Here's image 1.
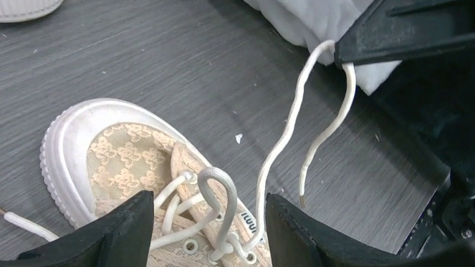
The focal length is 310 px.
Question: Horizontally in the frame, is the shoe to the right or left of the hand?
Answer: left

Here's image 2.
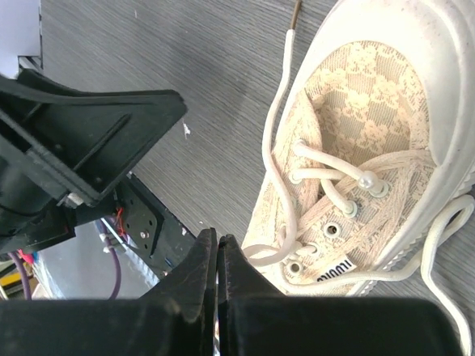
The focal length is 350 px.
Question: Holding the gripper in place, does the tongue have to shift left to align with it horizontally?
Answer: yes

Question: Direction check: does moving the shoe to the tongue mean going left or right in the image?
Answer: left

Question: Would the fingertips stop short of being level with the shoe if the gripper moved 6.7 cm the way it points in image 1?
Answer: yes

